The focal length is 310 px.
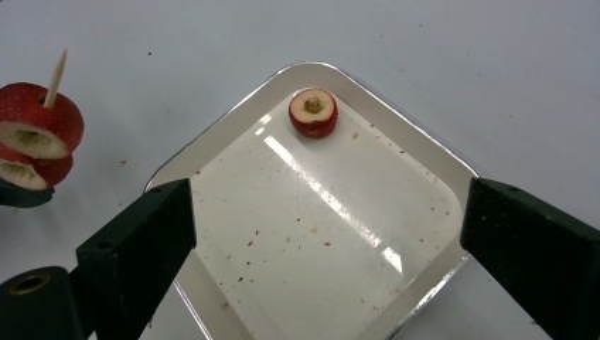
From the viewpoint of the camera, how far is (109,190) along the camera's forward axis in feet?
0.690

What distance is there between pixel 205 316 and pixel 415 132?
0.477ft

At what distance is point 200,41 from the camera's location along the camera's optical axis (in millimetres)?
254

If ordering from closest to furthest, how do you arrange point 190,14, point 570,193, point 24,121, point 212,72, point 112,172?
point 24,121 < point 570,193 < point 112,172 < point 212,72 < point 190,14

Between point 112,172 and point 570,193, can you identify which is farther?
point 112,172

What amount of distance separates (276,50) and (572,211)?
0.207 m

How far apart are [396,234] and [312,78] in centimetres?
11.3

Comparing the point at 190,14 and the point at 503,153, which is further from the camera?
the point at 190,14

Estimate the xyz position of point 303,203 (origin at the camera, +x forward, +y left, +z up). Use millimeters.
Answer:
(178, -2, -19)

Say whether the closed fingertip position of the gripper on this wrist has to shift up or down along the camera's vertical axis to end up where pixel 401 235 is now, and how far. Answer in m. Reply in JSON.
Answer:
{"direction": "down", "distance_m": 0.028}

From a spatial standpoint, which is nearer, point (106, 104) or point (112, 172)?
point (112, 172)

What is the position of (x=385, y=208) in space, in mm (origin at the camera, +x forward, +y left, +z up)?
(168, -47, -21)

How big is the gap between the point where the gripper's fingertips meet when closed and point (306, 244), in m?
0.066

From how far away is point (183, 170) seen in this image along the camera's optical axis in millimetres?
195

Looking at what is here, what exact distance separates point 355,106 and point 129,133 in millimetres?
166

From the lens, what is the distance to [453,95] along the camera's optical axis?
192 mm

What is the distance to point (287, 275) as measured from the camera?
163 millimetres

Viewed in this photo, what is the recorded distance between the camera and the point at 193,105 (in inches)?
8.94

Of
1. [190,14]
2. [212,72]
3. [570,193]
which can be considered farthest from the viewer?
[190,14]

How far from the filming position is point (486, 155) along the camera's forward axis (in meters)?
0.173

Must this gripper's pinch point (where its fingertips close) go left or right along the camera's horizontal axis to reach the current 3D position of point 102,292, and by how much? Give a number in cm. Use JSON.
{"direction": "left", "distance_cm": 4.7}

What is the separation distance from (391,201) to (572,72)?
0.137 m

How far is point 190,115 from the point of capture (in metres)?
0.224

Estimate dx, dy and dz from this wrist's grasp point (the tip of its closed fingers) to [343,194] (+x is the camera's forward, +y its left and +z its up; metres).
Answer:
(0.063, -0.016, -0.008)

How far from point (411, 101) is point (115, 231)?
0.591 feet

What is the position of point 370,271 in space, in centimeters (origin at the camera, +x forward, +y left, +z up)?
(15.7, -3.6, -5.2)

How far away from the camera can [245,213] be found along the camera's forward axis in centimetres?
18.2
